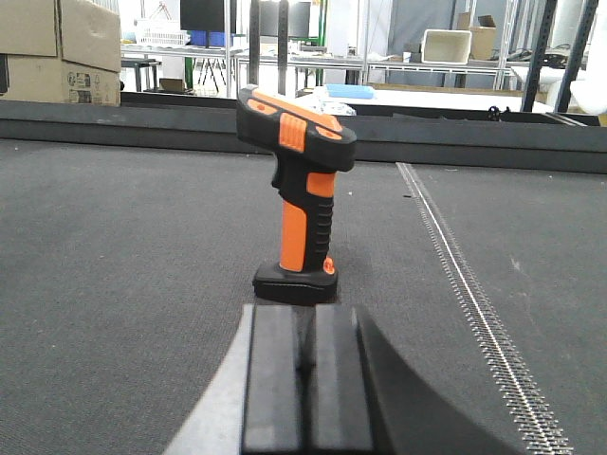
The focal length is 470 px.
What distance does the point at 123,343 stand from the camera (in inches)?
14.09

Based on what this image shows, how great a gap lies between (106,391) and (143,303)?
10.9 centimetres

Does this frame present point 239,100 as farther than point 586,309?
No

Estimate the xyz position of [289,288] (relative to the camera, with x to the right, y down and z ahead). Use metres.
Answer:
(-0.012, 0.066, 0.424)

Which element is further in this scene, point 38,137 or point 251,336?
point 38,137

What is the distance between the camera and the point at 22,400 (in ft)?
0.98

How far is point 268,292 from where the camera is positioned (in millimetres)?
429

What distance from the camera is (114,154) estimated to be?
2.918ft

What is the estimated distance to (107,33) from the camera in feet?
3.61

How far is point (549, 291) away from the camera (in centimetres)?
47.1

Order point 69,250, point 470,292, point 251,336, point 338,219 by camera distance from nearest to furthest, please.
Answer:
1. point 251,336
2. point 470,292
3. point 69,250
4. point 338,219

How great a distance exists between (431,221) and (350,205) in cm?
11.5

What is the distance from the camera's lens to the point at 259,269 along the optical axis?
44.1 cm

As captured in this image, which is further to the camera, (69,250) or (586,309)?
(69,250)

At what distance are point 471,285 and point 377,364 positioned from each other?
1.358 feet

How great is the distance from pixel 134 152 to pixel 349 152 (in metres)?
0.64

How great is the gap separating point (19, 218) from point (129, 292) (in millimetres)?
248

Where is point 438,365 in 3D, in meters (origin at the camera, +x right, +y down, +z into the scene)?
(0.102, 0.112, 0.357)

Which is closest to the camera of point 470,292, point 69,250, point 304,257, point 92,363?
point 92,363

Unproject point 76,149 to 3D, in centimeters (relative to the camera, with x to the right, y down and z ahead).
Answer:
(-43.1, -12.7, 90.6)

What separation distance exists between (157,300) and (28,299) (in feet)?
0.36

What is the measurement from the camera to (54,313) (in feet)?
1.29

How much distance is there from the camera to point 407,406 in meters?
0.08
